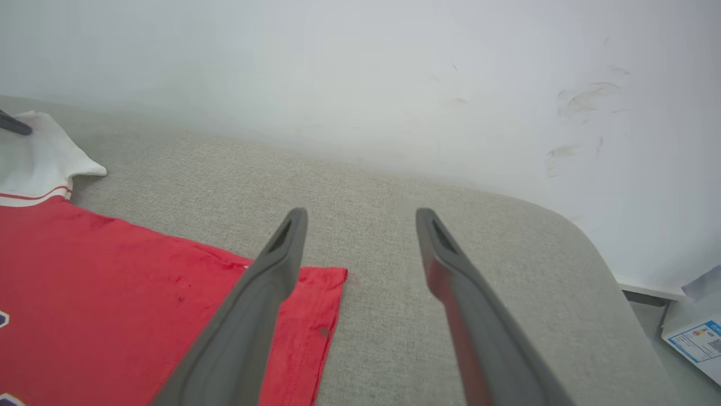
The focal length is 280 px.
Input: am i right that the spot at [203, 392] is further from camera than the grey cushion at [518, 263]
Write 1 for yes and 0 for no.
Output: 0
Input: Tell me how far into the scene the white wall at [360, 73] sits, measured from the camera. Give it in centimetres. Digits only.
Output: 45.3
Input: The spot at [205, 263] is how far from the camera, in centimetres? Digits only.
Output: 23.0
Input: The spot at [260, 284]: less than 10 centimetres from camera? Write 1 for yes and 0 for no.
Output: 1
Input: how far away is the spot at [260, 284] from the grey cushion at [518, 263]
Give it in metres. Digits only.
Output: 0.298
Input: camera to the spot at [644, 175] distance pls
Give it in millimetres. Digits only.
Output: 468
